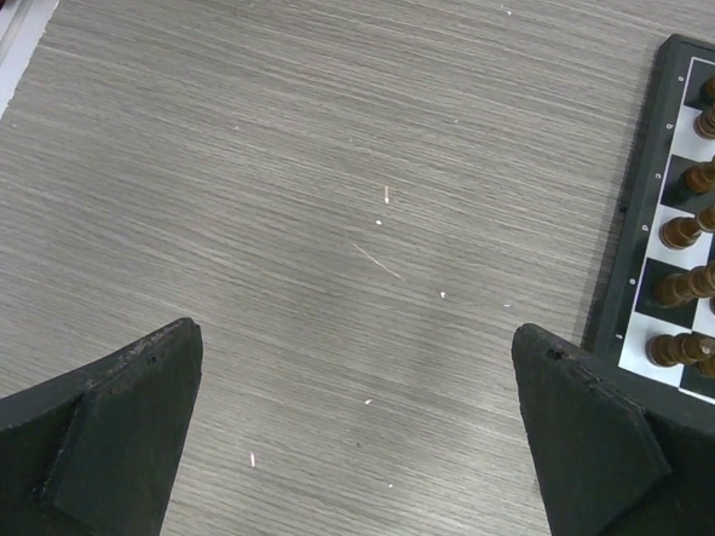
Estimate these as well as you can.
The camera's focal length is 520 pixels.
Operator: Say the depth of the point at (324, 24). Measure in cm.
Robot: 33.2 cm
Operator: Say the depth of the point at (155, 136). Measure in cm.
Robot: 32.1 cm
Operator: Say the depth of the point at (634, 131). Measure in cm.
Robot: 31.2 cm
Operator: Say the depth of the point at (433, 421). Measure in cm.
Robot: 28.3 cm
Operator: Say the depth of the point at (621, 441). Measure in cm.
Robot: 8.5 cm
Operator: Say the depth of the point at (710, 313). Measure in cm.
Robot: 27.3 cm
